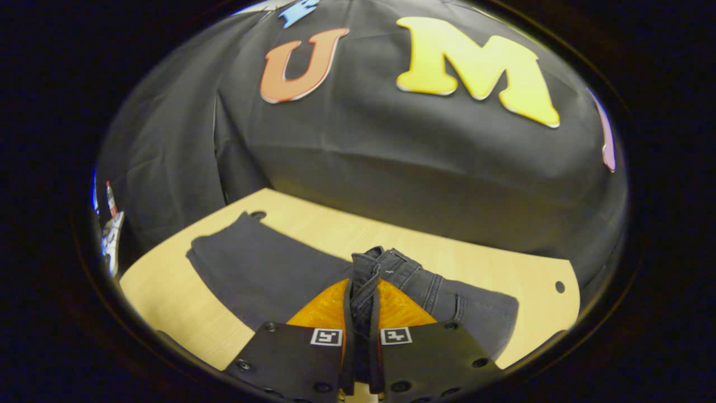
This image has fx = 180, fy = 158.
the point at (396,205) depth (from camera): 47.6 centimetres.
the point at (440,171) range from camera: 38.2 centimetres.
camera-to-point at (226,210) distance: 42.0 centimetres.
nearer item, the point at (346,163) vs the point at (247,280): The point at (247,280).
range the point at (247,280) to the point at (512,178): 56.5 centimetres.
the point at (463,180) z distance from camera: 36.6 centimetres.
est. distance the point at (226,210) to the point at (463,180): 63.7 centimetres.
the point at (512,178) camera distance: 30.2 centimetres.
